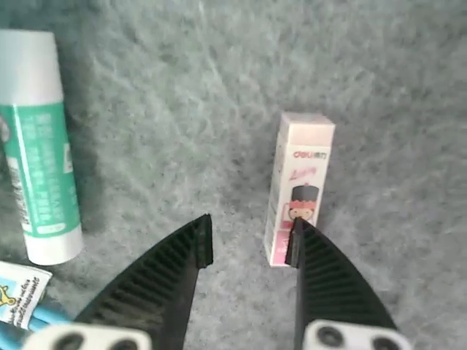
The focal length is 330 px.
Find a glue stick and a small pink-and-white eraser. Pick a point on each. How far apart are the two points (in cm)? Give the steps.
Glue stick: at (40, 145), depth ≈ 11.0 cm
Small pink-and-white eraser: at (300, 182), depth ≈ 11.8 cm
Offset across the image ≈ 9.0 cm
Depth offset = 11.8 − 11.0 = 0.8 cm
Distance = √(offset across the image² + depth offset²) = √(9.0² + 0.8²) = 9.0 cm
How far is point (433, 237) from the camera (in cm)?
14.2
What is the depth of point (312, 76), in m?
0.118
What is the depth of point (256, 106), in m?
0.122
